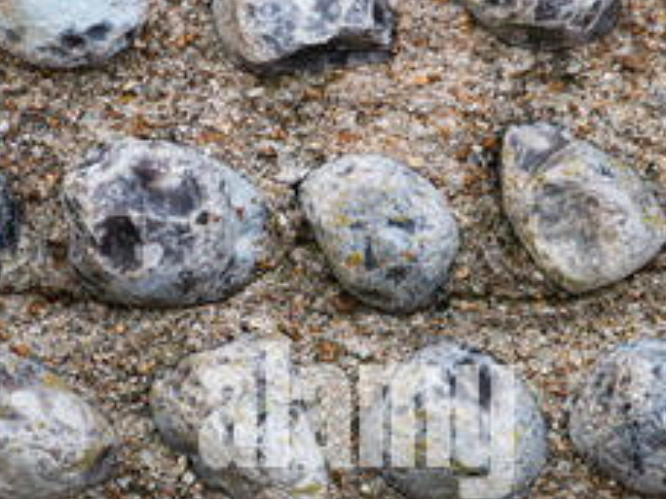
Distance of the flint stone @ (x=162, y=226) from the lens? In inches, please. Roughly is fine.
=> 45 in
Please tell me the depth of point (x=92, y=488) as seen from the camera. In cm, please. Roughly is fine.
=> 117 cm
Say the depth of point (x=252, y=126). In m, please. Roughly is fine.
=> 1.18 m
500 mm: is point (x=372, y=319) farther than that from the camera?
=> yep
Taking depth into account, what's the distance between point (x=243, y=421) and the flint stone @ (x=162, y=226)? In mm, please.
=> 107 mm
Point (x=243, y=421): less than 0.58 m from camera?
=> nope
